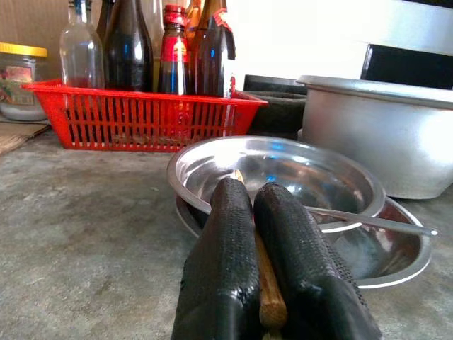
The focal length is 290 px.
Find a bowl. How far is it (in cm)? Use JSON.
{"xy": [321, 177], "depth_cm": 25.1}
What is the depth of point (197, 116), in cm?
38.8
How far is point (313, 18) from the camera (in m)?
0.61
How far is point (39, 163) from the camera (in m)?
0.32
